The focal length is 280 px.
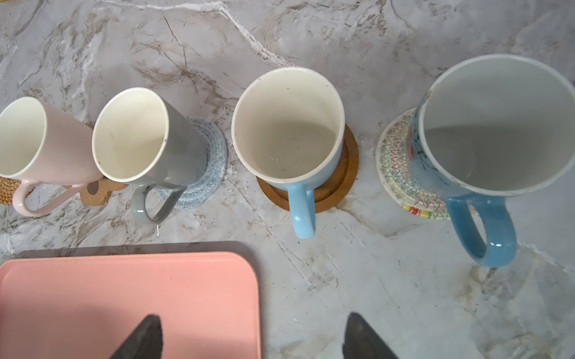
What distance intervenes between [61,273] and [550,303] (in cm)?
50.8

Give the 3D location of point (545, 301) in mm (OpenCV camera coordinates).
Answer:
(203, 91, 257)

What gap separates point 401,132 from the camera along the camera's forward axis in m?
0.292

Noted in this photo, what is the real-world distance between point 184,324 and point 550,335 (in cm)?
32.0

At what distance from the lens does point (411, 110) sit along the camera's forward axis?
0.297m

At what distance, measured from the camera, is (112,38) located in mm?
396

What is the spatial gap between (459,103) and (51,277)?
48.3 cm

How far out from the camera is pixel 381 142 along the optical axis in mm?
294

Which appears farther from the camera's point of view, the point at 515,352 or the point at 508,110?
the point at 515,352

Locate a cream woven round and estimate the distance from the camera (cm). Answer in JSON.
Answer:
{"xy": [396, 159], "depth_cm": 28.9}

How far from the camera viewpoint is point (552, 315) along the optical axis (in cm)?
25.5

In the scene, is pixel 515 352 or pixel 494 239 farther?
pixel 515 352

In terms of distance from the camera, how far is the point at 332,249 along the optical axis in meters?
0.290

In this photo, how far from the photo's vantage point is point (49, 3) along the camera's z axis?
1.439ft

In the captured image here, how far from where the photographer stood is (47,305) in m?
0.331

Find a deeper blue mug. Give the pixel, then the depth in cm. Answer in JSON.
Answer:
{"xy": [500, 128], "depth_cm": 23.2}

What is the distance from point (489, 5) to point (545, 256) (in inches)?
8.99

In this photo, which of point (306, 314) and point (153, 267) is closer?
point (306, 314)

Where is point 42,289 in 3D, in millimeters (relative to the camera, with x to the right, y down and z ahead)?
(-324, 136, 337)
